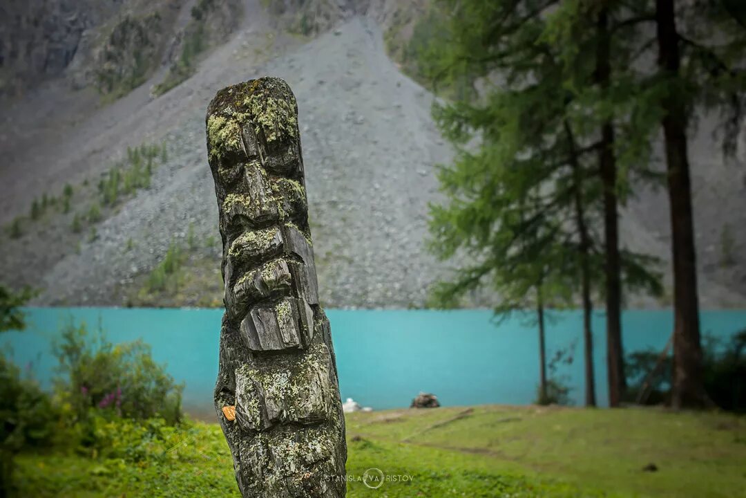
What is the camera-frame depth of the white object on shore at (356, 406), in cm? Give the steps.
Edge pixels: (342, 407), (371, 407)
Real size across the view ~ 32.4 cm
Size in the image = 371 - 342 = 29 px
Focal length ~ 630 px
Depth = focal length * real size / size in the image = 630 * 32.4 / 29 = 703.9 cm
